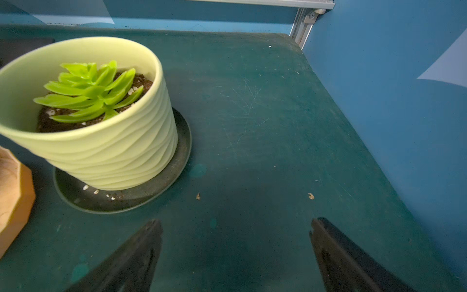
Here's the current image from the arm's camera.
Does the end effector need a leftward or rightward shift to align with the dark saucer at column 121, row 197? left
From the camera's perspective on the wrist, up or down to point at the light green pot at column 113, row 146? up
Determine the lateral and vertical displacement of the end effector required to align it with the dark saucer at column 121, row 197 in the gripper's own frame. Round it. left 11 cm, down 3 cm
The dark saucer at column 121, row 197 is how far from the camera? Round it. 16 cm
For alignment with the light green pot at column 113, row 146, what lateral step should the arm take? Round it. left 9 cm
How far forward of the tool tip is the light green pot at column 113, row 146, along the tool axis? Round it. 4 cm
